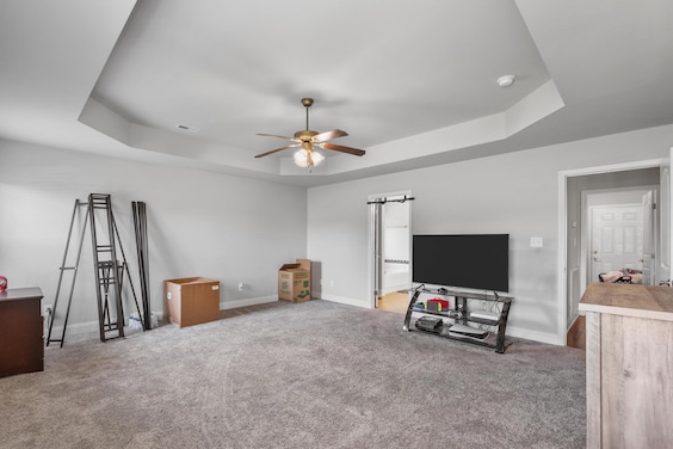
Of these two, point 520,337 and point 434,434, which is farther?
point 520,337

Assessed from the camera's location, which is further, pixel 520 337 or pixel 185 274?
pixel 185 274

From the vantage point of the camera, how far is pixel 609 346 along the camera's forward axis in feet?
4.22

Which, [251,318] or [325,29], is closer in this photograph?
[325,29]

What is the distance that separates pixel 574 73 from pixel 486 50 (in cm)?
61

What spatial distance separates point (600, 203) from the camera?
7668mm

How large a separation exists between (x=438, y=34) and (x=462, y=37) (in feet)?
0.62

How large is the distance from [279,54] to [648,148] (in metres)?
3.87

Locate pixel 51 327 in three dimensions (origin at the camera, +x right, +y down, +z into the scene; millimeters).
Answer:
(-3472, 1260, 3864)

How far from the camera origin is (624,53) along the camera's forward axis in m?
2.19

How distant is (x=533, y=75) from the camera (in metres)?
3.07

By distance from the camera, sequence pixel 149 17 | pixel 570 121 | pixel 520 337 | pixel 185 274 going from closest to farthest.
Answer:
1. pixel 149 17
2. pixel 570 121
3. pixel 520 337
4. pixel 185 274

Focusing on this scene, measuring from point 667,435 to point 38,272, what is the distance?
558 centimetres

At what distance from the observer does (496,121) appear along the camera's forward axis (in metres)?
4.02

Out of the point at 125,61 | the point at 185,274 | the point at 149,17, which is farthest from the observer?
the point at 185,274

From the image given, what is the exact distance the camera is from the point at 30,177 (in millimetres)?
3929

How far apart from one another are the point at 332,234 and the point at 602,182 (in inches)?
177

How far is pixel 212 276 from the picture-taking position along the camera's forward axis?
5.63m

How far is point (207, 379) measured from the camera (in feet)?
9.48

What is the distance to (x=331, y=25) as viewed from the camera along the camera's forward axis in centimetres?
230

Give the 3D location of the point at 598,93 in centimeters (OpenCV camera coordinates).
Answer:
(204, -102, 278)

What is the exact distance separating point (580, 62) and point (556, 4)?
2.46 ft

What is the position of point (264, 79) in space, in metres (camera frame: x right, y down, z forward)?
(-0.66, -1.30, 3.04)
